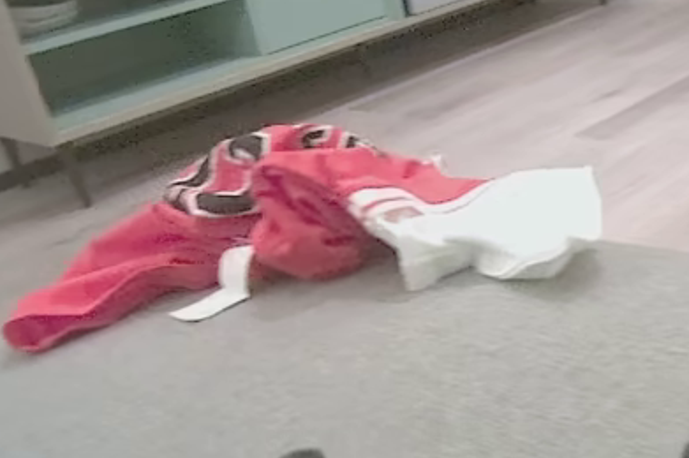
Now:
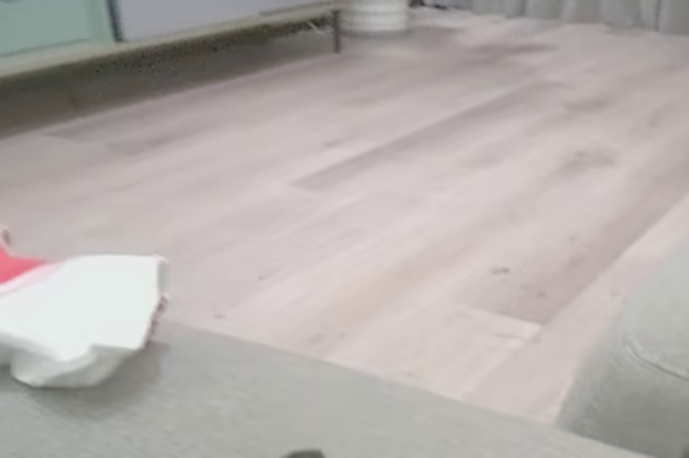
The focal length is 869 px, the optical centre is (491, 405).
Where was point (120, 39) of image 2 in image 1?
[409, 13]
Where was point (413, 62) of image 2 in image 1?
[681, 5]
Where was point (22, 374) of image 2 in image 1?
[490, 270]
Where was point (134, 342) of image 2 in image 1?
[593, 236]
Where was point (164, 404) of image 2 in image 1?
[617, 289]
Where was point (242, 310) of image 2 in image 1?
hidden
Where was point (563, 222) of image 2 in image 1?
out of view
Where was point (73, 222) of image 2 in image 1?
hidden
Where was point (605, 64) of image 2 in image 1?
out of view
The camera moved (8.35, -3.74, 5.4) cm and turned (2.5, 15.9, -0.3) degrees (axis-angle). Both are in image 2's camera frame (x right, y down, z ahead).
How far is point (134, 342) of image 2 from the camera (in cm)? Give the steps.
Match in image 1: (593, 236)
Lens distortion: small
Without the rotation = (593, 236) rotated by (-2.5, -15.9, 0.3) degrees = (351, 274)
Disparity in x = 351 - 134 = 217 px
Pixels from centre = 351 - 491 = -140 px
Depth = (focal length * move right - pixels from centre * move ahead) / disparity = (869 * 8.35 - (-140) * 5.4) / 217 = (7256.15 - (-756)) / 217 = 8012.15 / 217 = 36.9 cm
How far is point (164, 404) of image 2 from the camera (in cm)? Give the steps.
Match in image 1: (617, 289)
Lens distortion: small
Without the rotation = (617, 289) rotated by (-2.5, -15.9, 0.3) degrees = (375, 328)
Disparity in x = 375 - 164 = 211 px
Pixels from centre = 375 - 491 = -116 px
Depth = (focal length * move right - pixels from centre * move ahead) / disparity = (869 * 8.35 - (-116) * 5.4) / 211 = (7256.15 - (-626.4)) / 211 = 7882.55 / 211 = 37.4 cm
